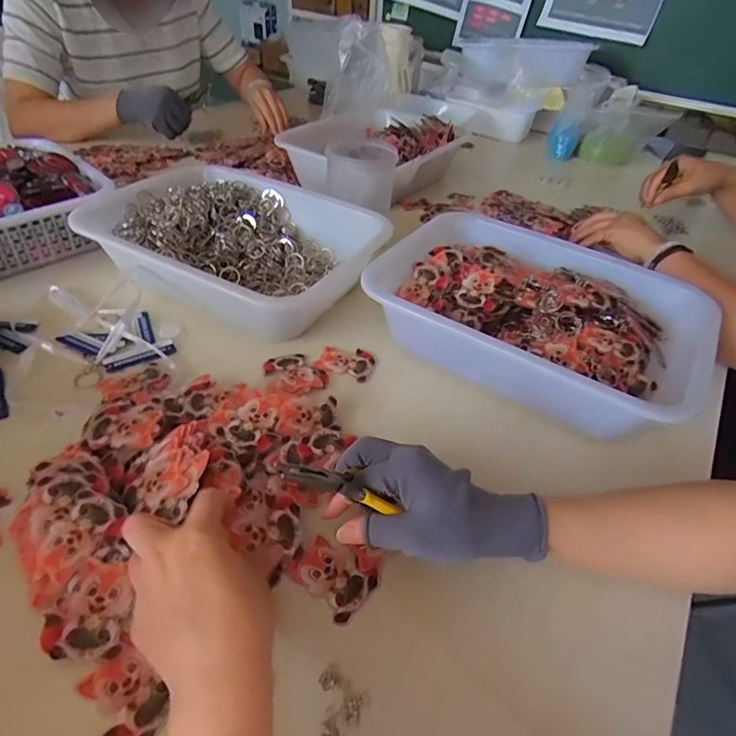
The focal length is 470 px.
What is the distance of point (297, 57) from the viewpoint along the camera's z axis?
4.066 feet

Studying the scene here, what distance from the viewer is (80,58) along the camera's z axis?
3.150ft

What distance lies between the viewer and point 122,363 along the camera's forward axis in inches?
18.90

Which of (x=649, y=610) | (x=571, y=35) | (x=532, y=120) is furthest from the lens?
(x=571, y=35)

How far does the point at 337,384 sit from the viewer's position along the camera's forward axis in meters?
0.485

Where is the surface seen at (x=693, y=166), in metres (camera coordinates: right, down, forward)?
(0.485, -0.300, 0.701)

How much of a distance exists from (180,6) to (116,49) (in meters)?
0.178

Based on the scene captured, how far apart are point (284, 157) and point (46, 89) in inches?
20.25

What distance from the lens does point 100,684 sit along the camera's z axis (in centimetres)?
28.2

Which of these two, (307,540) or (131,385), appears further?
(131,385)

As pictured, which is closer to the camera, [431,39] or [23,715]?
[23,715]

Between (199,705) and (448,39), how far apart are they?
6.038 feet

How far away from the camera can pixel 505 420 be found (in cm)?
45.7

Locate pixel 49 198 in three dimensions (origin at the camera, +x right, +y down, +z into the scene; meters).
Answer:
(-0.397, -0.211, 0.585)

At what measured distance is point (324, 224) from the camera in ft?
2.095

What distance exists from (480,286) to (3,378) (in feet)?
1.603

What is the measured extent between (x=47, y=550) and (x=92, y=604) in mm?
53

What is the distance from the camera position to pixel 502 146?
3.539 ft

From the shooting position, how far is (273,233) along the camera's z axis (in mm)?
623

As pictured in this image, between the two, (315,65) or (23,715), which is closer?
(23,715)

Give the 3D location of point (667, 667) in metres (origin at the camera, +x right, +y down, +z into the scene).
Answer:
(0.194, 0.194, 0.303)

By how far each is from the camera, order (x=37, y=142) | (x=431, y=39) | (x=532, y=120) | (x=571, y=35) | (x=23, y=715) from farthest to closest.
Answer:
(x=431, y=39) > (x=571, y=35) > (x=532, y=120) > (x=37, y=142) > (x=23, y=715)

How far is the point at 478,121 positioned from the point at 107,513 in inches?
45.84
